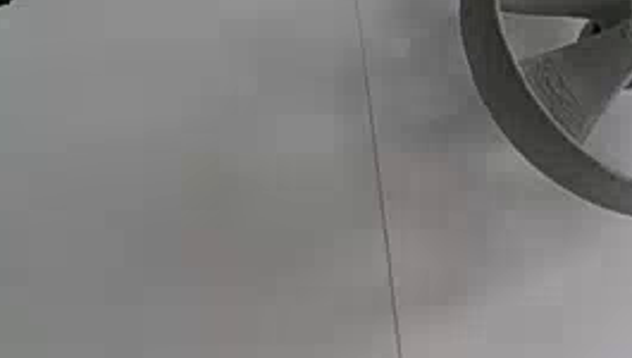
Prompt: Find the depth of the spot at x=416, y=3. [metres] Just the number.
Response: 0.513

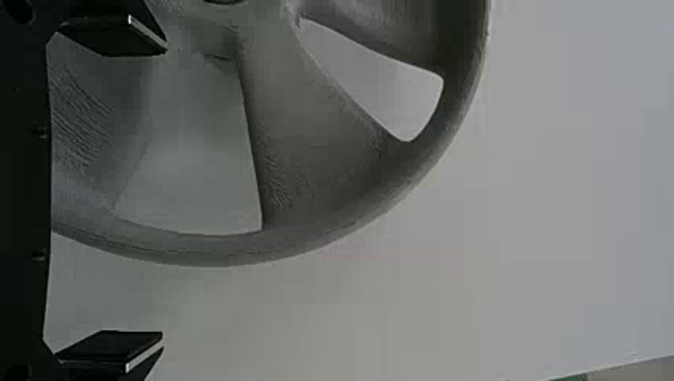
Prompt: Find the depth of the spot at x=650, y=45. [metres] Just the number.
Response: 0.282

